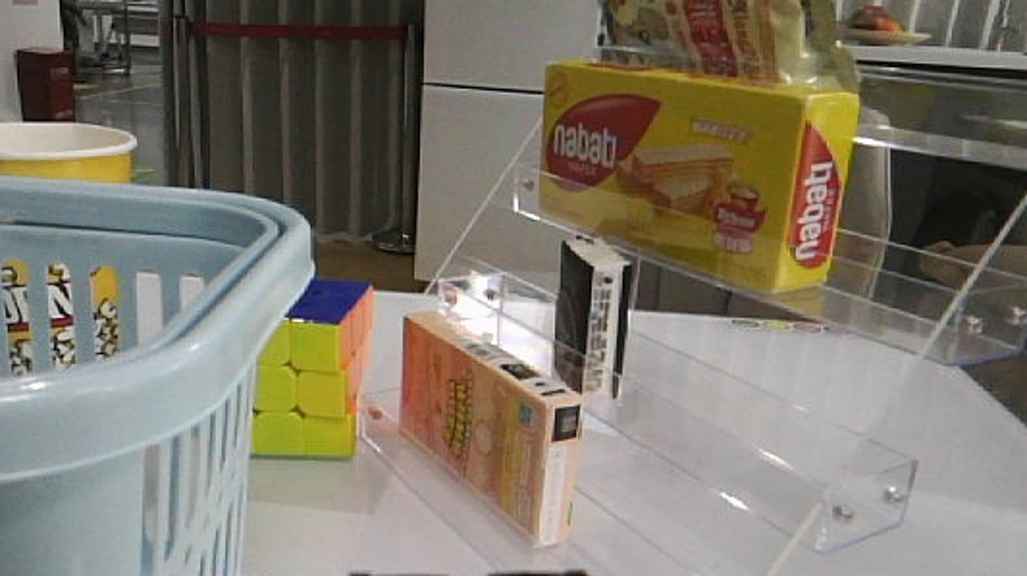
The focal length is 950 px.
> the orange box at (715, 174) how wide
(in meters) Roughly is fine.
0.09
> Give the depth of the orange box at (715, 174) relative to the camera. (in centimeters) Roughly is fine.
47
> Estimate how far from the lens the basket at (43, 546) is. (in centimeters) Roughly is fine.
23
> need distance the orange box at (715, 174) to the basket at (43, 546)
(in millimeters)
360
